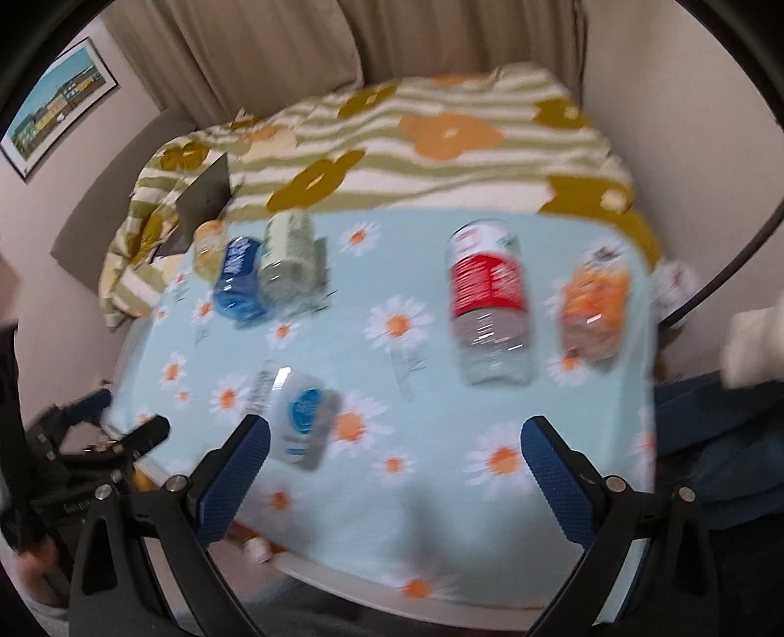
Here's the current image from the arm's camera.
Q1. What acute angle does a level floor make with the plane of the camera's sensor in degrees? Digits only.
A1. 31

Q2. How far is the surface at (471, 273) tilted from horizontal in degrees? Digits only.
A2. 27

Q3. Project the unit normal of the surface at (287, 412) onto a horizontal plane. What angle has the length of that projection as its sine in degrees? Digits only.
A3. 59

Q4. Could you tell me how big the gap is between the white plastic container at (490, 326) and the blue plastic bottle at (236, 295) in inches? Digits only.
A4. 7.8

